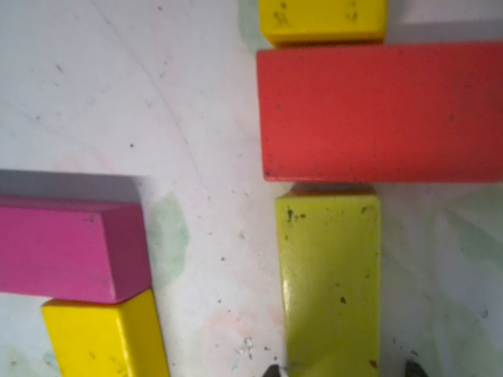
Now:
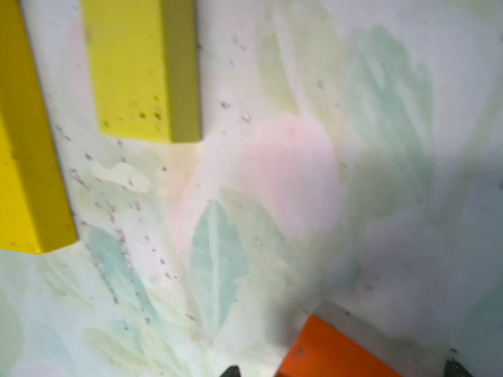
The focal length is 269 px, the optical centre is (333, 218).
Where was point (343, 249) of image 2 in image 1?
out of view
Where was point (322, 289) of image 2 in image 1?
out of view
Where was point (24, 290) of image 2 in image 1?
out of view
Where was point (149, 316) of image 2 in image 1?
out of view
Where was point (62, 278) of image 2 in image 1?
out of view
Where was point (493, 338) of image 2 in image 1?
out of view
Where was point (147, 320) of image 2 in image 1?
out of view
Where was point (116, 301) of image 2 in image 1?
out of view
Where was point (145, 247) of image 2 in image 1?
out of view
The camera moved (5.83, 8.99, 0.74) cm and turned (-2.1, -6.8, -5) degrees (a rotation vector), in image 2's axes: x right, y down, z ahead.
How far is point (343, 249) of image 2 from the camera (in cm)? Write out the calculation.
In image 1: out of view, so can't triangulate
Estimated depth: about 9.3 cm
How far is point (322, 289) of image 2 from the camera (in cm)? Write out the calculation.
In image 1: out of view, so can't triangulate
Estimated depth: about 9.9 cm
